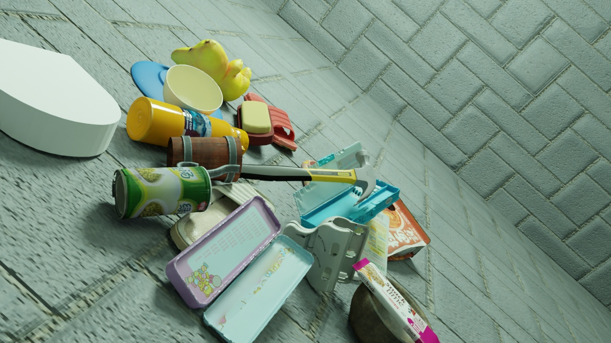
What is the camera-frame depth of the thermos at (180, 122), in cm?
81.1
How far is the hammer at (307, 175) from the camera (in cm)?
86.1
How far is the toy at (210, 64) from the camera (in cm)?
105.9
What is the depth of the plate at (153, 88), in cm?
97.5
